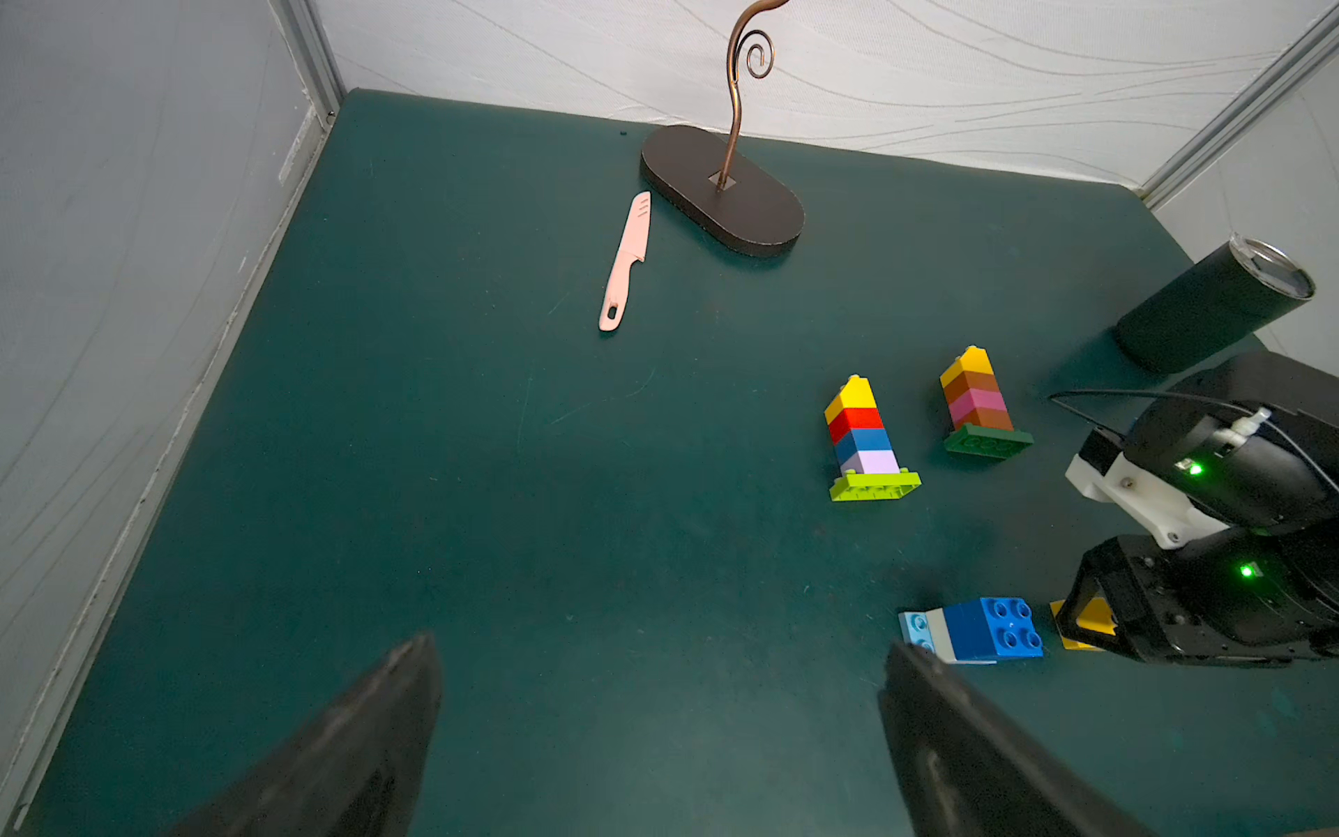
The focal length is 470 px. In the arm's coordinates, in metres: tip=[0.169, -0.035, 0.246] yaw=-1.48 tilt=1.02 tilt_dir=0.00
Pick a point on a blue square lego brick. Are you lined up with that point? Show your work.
Blue square lego brick: pixel (992, 632)
Where the gripper would land if lowered straight down: (607, 699)
Gap right in the picture ≈ 0.239 m
Gap up in the picture ≈ 0.032 m
Picture right, in the arm's axes = (cos(yaw), sin(yaw)) = (cos(-1.48), sin(-1.48)) = (0.091, -0.996)
Picture up, in the arm's axes = (-sin(yaw), cos(yaw)) = (0.996, 0.091)
Move = gap right * picture right + gap up * picture up = 0.239 * (0.091, -0.996) + 0.032 * (0.996, 0.091) = (0.054, -0.235) m
New position = tip + move = (0.169, -0.035) + (0.054, -0.235) = (0.223, -0.270) m
Distance to move = sqrt(0.054^2 + (-0.235)^2) = 0.241 m
Lined up (within 0.02 m)? 0.241 >= 0.02, so no
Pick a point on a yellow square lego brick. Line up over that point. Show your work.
Yellow square lego brick: pixel (1095, 617)
Where the gripper would land if lowered straight down: (607, 699)
Gap right in the picture ≈ 0.330 m
Gap up in the picture ≈ 0.044 m
Picture right, in the arm's axes = (cos(yaw), sin(yaw)) = (cos(-1.48), sin(-1.48)) = (0.091, -0.996)
Picture up, in the arm's axes = (-sin(yaw), cos(yaw)) = (0.996, 0.091)
Move = gap right * picture right + gap up * picture up = 0.330 * (0.091, -0.996) + 0.044 * (0.996, 0.091) = (0.074, -0.325) m
New position = tip + move = (0.169, -0.035) + (0.074, -0.325) = (0.243, -0.360) m
Distance to move = sqrt(0.074^2 + (-0.325)^2) = 0.333 m
Lined up already (within 0.02 m)? 0.333 >= 0.02, so no
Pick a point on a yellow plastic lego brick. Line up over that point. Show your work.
Yellow plastic lego brick: pixel (858, 396)
Where the gripper would land if lowered straight down: (607, 699)
Gap right in the picture ≈ 0.203 m
Gap up in the picture ≈ 0.210 m
Picture right, in the arm's axes = (cos(yaw), sin(yaw)) = (cos(-1.48), sin(-1.48)) = (0.091, -0.996)
Picture up, in the arm's axes = (-sin(yaw), cos(yaw)) = (0.996, 0.091)
Move = gap right * picture right + gap up * picture up = 0.203 * (0.091, -0.996) + 0.210 * (0.996, 0.091) = (0.228, -0.183) m
New position = tip + move = (0.169, -0.035) + (0.228, -0.183) = (0.397, -0.218) m
Distance to move = sqrt(0.228^2 + (-0.183)^2) = 0.292 m
Lined up already (within 0.02 m)? 0.292 >= 0.02, so no
